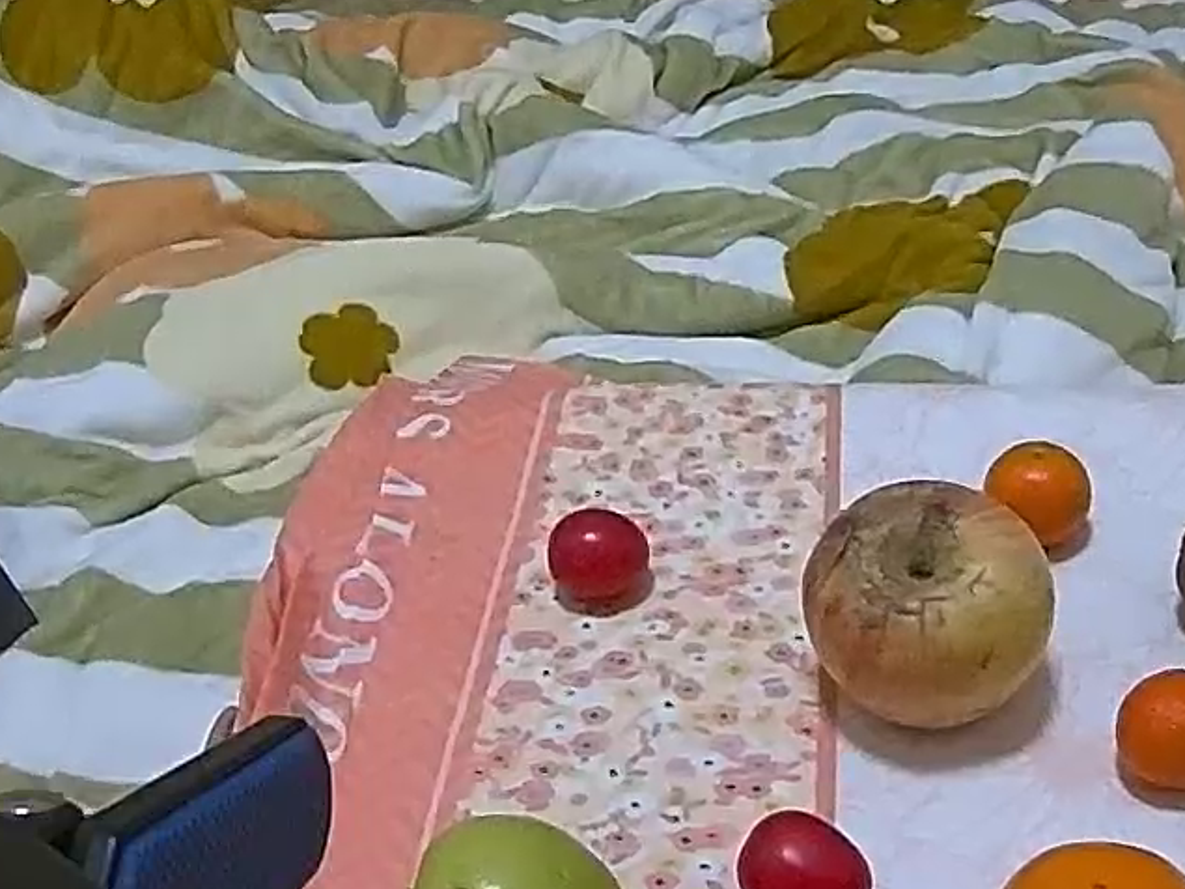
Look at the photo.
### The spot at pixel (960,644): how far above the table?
1.8 inches

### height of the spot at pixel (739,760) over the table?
0.0 inches

